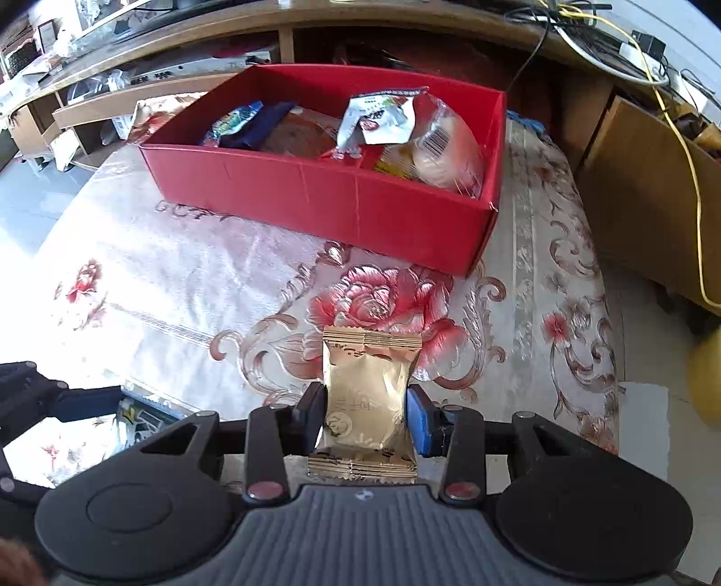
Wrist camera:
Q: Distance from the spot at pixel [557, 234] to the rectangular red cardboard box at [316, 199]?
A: Roughly 19.9 centimetres.
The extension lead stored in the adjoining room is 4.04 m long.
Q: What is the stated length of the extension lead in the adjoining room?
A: 4.04 m
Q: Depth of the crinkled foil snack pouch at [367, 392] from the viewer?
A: Roughly 14.3 centimetres.
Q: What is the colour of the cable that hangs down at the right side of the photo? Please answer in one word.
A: Yellow
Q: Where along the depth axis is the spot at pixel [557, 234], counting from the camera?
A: Roughly 24.6 centimetres.
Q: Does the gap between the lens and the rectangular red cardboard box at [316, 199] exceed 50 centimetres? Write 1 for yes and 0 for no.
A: 0
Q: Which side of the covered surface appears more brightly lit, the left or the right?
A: The left side
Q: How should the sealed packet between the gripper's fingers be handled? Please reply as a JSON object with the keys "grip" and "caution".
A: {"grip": "Hold it lightly by its two sides", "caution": "Avoid squeezing hard, as the wrapper may burst or the contents may be crushed"}
